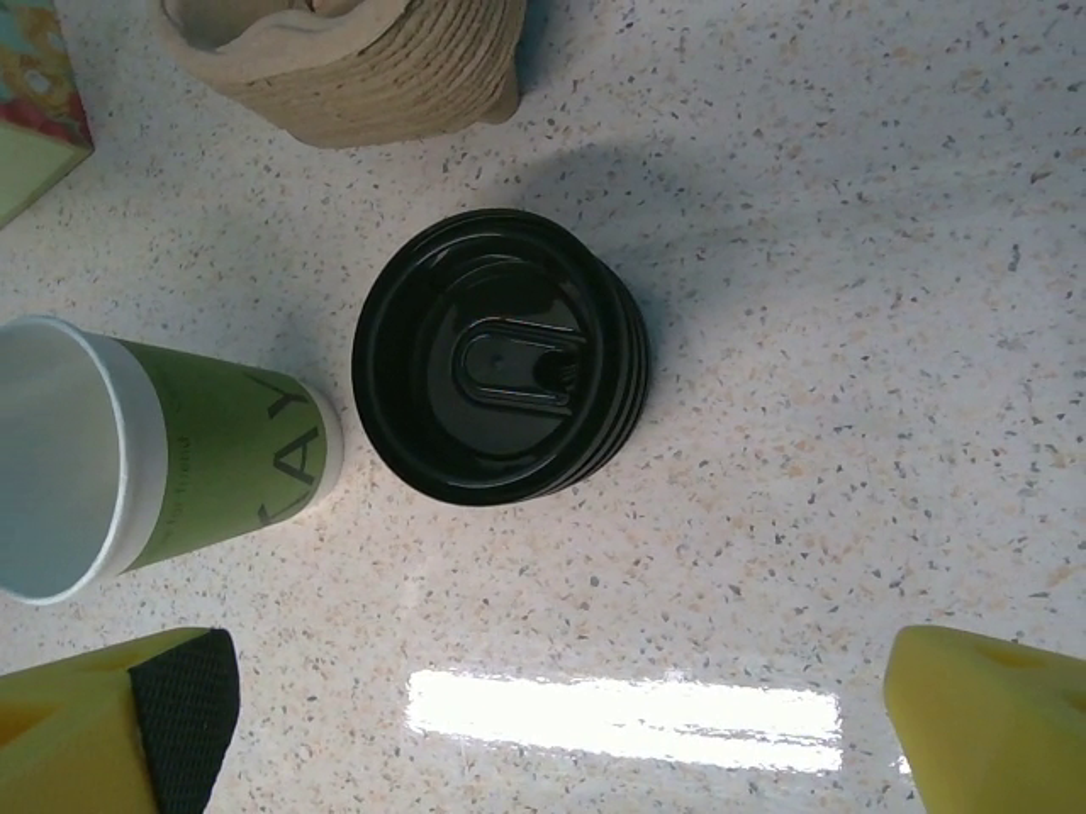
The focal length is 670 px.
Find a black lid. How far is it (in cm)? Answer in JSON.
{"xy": [499, 363], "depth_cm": 21.4}
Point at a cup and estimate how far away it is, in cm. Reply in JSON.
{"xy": [145, 453], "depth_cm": 19.0}
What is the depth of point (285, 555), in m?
0.30
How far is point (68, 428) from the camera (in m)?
0.24
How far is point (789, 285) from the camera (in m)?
0.22
